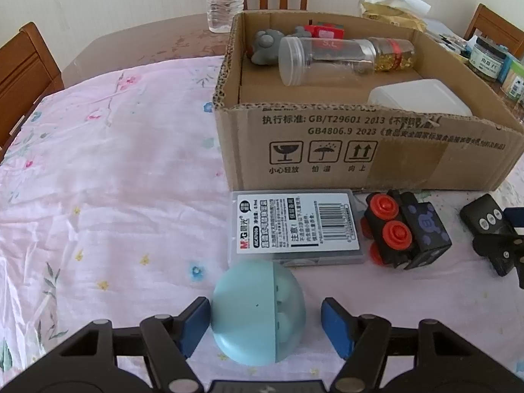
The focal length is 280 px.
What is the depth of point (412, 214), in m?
0.16
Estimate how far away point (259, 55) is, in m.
0.26
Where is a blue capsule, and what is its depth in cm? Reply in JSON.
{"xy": [256, 311], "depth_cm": 13.2}
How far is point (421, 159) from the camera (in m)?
0.17
